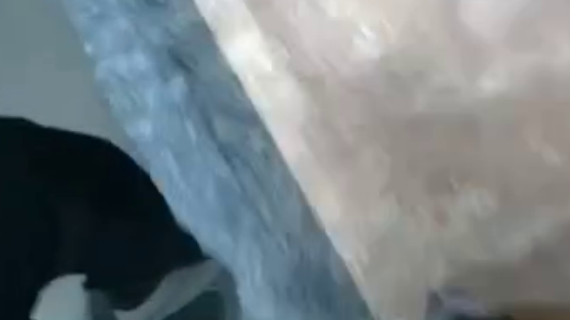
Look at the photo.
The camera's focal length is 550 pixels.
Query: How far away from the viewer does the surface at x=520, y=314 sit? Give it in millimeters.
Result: It's roughly 97 mm from the lens.
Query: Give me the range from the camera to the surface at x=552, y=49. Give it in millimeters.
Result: Around 91 mm.
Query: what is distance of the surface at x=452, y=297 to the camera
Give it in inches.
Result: It's about 4.1 in away.
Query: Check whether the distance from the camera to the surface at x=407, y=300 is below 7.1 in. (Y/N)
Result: Y
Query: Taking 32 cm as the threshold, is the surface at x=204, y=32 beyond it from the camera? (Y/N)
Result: N
